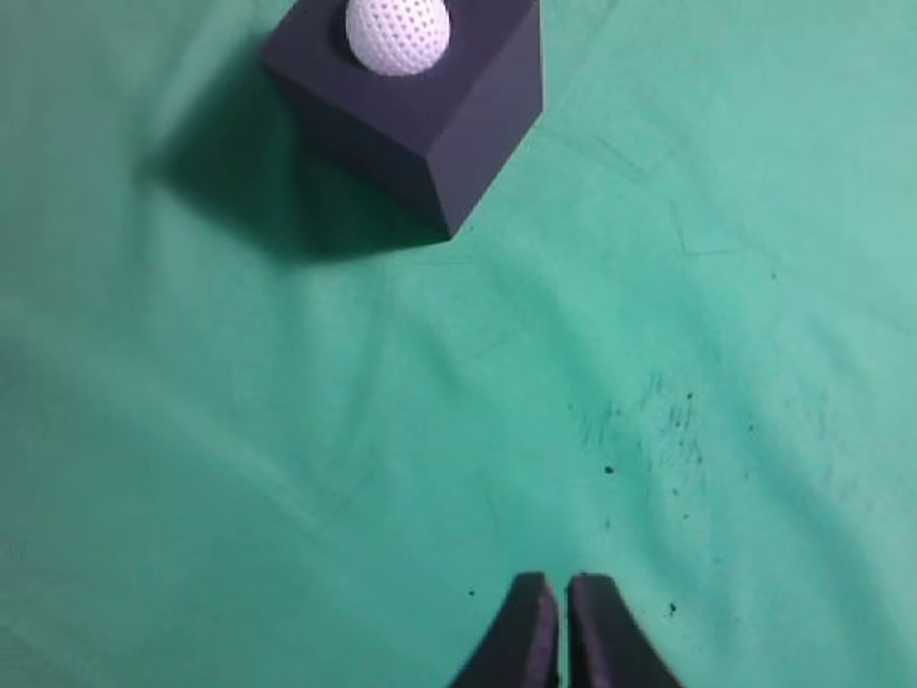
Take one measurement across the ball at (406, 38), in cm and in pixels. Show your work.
True span ≈ 3.9 cm
Edge pixels: (348, 38), (449, 38)
Span in the image = 449 - 348 = 101 px
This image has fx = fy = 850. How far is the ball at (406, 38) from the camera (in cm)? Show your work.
Distance from the camera = focal length * true span / span in the image = 850 * 3.9 / 101 = 32.8 cm
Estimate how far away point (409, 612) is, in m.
0.37
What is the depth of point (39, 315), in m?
0.41
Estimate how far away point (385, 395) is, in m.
0.40
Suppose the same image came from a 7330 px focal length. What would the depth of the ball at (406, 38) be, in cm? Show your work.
Distance from the camera = focal length * true span / span in the image = 7330 * 3.9 / 101 = 283.0 cm
